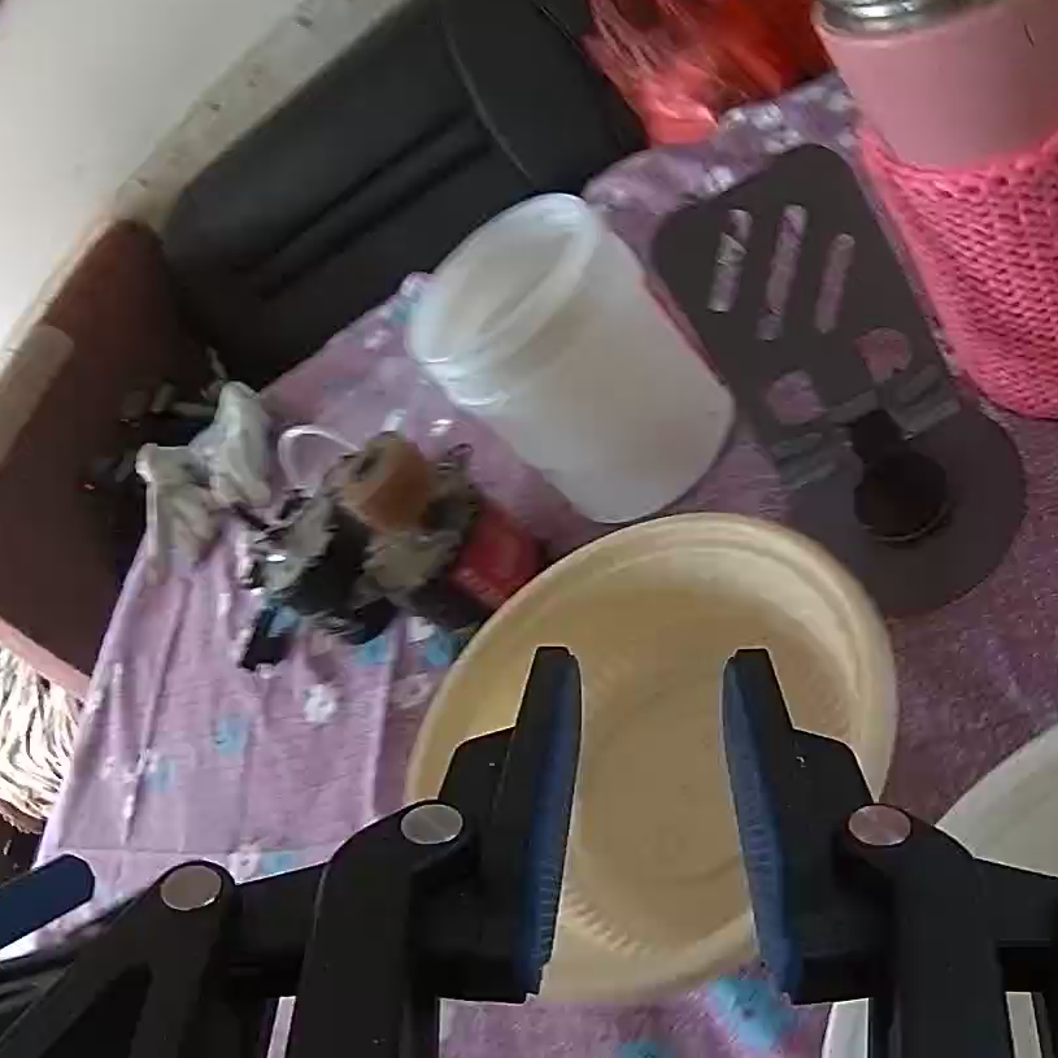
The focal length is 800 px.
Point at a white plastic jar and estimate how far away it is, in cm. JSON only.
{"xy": [543, 332], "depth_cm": 25.3}
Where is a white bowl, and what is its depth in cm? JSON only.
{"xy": [652, 608], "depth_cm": 25.3}
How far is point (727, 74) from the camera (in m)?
0.886
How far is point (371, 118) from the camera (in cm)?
126.4
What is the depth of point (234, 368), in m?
1.549
